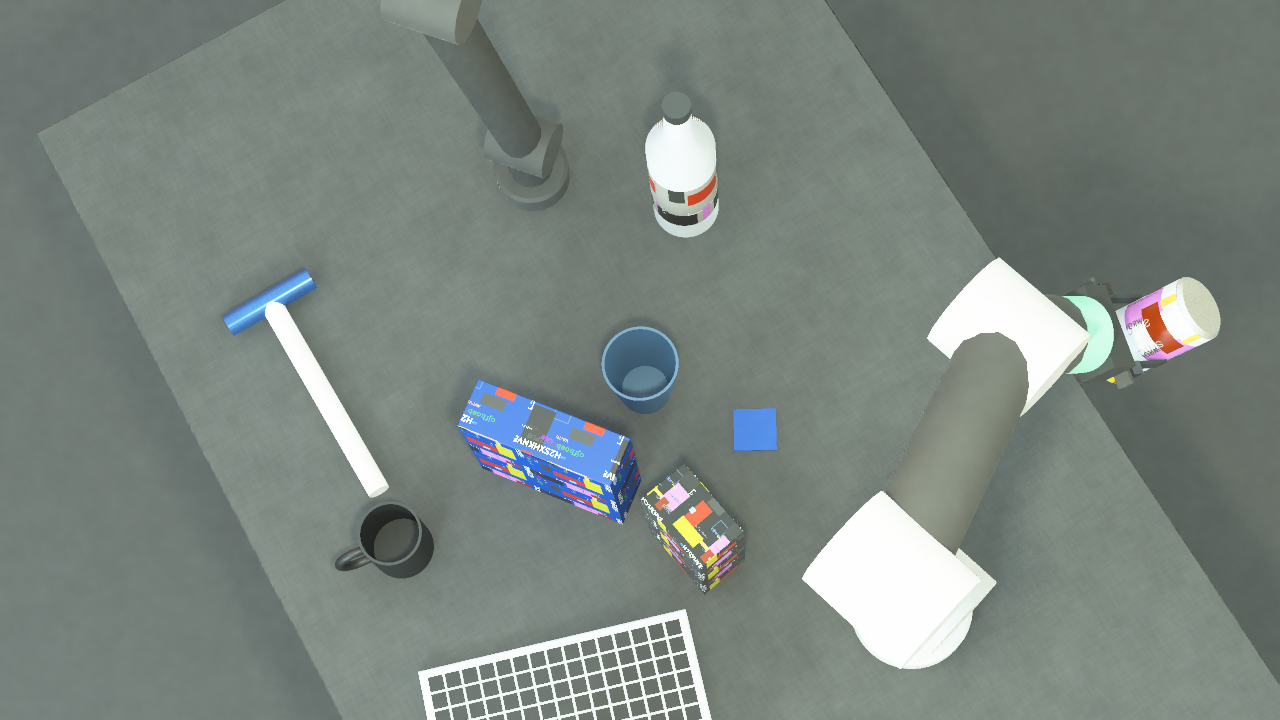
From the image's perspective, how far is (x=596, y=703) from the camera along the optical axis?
2.174m

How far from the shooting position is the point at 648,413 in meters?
2.274

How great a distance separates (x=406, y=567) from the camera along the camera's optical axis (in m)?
2.189

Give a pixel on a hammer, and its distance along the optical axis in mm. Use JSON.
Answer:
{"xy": [309, 370], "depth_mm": 2286}

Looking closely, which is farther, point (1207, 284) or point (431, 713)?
point (1207, 284)

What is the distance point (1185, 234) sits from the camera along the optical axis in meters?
3.037

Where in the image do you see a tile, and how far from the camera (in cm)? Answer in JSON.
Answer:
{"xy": [755, 429], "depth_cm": 226.1}

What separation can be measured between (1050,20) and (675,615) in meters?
1.385

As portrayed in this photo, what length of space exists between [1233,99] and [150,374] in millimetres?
1716

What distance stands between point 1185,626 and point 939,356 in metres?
0.399

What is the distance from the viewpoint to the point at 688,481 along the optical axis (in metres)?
2.079

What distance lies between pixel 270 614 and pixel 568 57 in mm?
1030

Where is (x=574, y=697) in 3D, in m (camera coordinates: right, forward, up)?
(-0.071, 2.177, -0.366)

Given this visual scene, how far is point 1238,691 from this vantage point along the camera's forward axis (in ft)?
7.074

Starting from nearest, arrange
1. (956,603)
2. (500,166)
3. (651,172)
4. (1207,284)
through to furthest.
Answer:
(956,603)
(651,172)
(500,166)
(1207,284)

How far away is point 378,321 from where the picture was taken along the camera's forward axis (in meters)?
2.324

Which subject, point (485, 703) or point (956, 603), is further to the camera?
point (485, 703)

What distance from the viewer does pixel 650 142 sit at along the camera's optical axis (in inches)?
84.66

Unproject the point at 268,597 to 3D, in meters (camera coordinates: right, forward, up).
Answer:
(-0.549, 2.963, -0.351)
